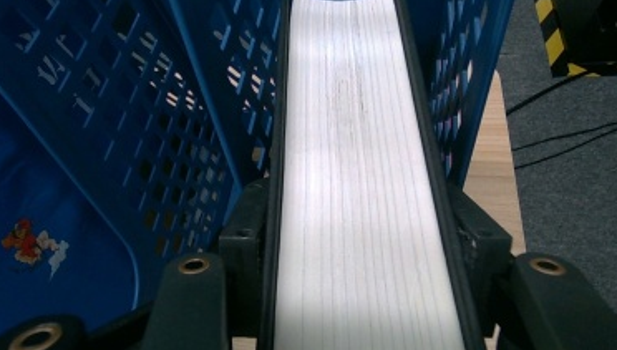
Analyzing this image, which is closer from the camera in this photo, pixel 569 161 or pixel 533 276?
pixel 533 276

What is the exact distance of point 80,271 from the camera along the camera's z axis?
0.675ft

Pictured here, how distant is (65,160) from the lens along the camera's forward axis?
0.521 feet

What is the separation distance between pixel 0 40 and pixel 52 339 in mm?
128

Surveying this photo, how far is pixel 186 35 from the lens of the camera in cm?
10.2

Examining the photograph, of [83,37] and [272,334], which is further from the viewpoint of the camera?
[83,37]

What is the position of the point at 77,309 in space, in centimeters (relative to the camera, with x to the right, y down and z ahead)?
(-13.1, 7.6, 20.4)

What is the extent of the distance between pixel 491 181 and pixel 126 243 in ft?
0.895

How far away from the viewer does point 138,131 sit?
0.205m

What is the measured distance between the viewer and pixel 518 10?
1.152 metres

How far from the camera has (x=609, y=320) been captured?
2.06 inches

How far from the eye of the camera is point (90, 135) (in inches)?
6.79

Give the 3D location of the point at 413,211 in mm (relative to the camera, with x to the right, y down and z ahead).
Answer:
(23, 8, 78)

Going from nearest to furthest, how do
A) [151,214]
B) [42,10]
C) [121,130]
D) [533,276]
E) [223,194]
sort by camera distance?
[533,276], [42,10], [121,130], [151,214], [223,194]

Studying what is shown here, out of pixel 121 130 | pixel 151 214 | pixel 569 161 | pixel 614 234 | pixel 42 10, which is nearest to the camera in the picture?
pixel 42 10

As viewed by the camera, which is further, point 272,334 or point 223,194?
point 223,194

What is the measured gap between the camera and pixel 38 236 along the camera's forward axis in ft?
0.595

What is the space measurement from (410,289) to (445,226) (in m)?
0.016

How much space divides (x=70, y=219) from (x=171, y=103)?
0.093 metres

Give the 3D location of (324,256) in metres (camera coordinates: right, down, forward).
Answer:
(0.003, 0.016, 0.073)

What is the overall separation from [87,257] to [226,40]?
161mm

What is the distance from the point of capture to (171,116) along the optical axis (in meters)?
0.237

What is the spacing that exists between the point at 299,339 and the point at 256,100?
0.358 ft
